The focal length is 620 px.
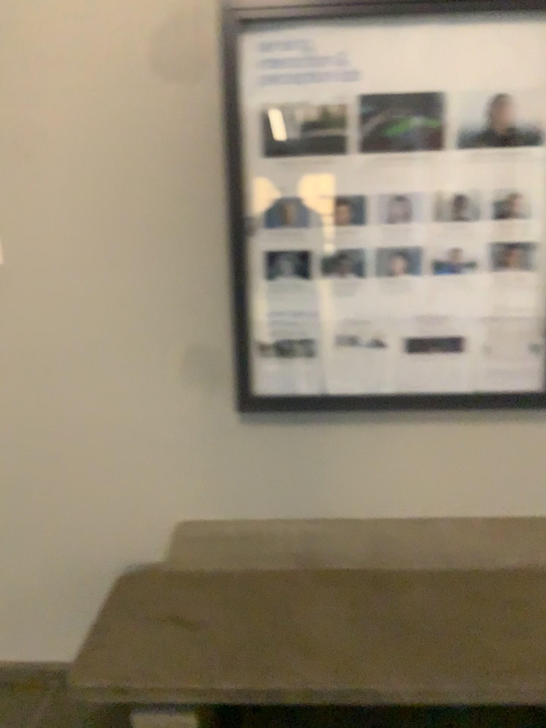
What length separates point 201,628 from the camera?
5.60 ft

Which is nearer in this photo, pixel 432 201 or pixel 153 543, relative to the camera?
pixel 432 201

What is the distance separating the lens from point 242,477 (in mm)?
1989

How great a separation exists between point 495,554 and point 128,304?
1376 mm

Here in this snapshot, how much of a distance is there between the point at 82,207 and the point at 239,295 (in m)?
0.52

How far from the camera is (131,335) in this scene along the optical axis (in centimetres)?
189

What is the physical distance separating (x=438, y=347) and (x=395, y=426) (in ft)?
0.92

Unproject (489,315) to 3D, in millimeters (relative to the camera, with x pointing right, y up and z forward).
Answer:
(634, 118, 1804)

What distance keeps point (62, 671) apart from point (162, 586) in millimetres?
625

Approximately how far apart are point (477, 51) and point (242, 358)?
3.44 ft

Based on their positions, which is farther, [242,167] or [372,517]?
[372,517]

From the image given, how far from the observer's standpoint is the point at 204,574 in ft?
6.49

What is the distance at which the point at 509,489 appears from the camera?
1.95 m

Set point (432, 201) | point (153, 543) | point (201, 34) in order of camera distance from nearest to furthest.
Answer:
1. point (201, 34)
2. point (432, 201)
3. point (153, 543)

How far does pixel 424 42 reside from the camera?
1.62 meters

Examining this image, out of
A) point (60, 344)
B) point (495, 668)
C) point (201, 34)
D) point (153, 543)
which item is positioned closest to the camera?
point (495, 668)

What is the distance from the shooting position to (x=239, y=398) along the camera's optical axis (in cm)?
191

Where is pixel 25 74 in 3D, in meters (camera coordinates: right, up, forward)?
(-0.68, 0.78, 1.72)

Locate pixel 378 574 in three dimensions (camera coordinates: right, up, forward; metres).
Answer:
(0.33, -0.68, 1.93)

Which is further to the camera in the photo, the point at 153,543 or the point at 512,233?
the point at 153,543

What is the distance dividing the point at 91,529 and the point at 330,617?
33.2 inches

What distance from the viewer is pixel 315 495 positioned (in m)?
1.99

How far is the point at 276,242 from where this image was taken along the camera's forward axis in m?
1.78
